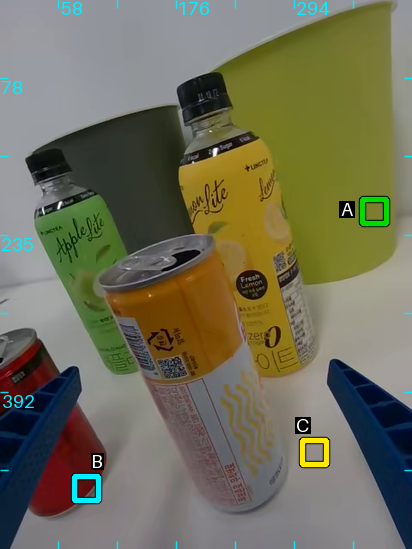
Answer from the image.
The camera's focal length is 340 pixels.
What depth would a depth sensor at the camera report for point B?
0.20 m
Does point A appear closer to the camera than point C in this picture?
no
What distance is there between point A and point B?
0.33 m
